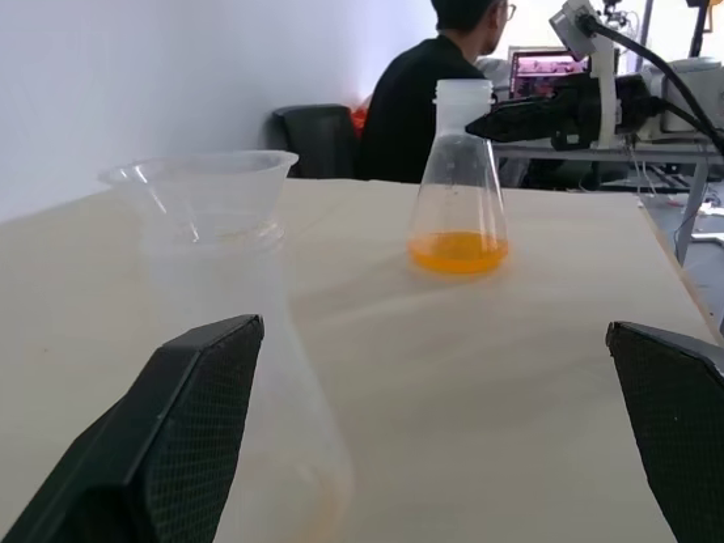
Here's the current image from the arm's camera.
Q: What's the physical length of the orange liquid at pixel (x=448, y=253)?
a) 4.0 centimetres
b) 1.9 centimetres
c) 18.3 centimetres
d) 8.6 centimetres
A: d) 8.6 centimetres
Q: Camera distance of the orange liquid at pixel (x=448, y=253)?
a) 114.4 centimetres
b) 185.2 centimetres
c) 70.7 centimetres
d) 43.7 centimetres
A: d) 43.7 centimetres
